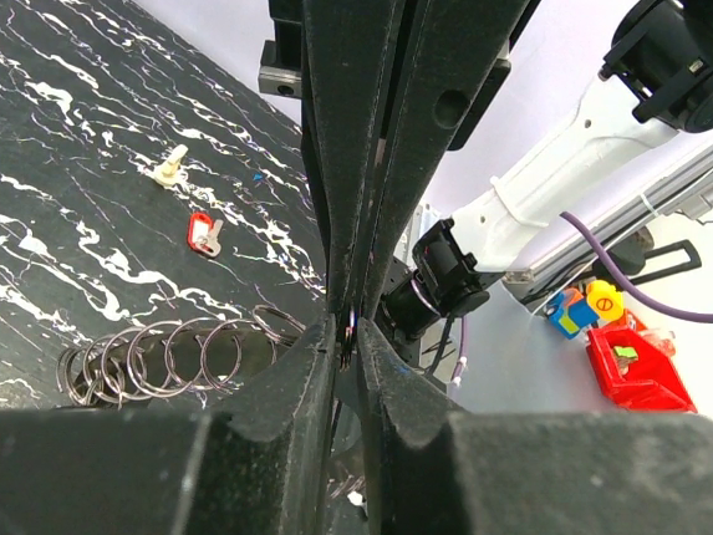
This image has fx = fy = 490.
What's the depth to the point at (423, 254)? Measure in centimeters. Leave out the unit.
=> 51.5
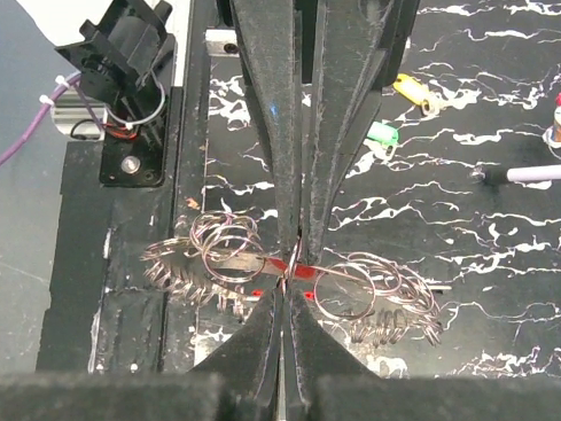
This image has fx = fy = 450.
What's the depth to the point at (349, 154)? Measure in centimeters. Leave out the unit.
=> 14.8
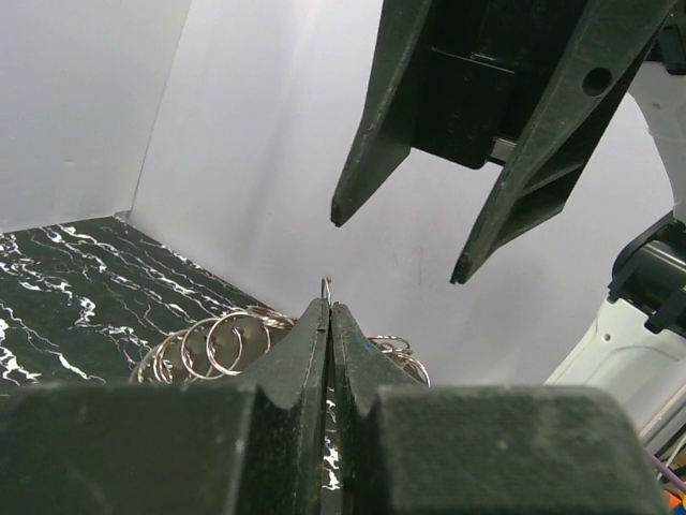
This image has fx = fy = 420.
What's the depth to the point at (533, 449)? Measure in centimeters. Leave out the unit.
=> 3.1
